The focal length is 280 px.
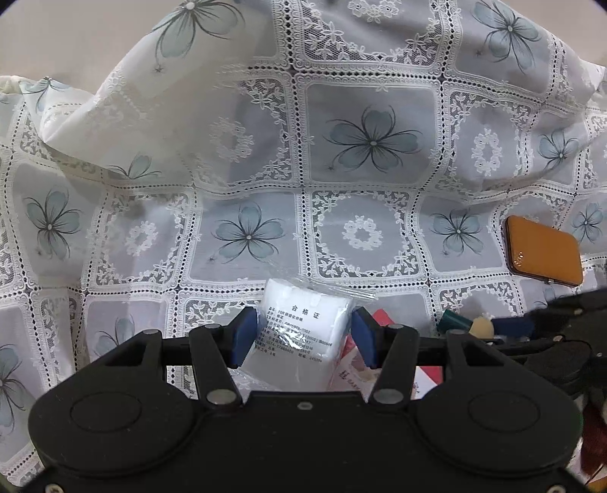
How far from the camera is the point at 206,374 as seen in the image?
0.067 metres

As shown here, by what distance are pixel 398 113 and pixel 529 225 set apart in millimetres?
248

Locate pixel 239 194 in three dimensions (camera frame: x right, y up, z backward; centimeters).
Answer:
(-6.7, 5.4, -28.0)

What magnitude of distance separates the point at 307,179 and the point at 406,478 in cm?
25.2

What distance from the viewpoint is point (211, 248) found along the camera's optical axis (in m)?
0.271

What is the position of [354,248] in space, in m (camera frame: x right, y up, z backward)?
(0.049, -0.001, -0.281)

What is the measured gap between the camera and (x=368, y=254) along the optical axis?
0.909 ft

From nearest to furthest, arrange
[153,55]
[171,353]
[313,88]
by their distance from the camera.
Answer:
1. [171,353]
2. [153,55]
3. [313,88]

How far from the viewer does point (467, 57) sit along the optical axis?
0.152 meters

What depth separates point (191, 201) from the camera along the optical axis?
29.2cm

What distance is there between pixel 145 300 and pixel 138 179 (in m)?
0.120

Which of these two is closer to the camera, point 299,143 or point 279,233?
point 299,143

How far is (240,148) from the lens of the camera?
0.228 metres

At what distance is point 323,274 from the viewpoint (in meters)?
0.261

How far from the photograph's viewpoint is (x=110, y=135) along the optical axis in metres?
0.167

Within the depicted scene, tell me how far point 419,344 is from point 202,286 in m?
0.209

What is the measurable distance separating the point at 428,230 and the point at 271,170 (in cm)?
18.1

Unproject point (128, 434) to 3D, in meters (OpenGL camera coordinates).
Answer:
(-0.036, -0.038, -0.039)

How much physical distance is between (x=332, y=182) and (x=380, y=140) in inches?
2.67

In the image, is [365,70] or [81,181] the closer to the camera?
[365,70]

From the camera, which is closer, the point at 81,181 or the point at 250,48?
the point at 250,48

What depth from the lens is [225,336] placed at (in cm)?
10.1

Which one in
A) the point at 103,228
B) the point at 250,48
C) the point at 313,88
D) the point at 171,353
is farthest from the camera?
the point at 103,228
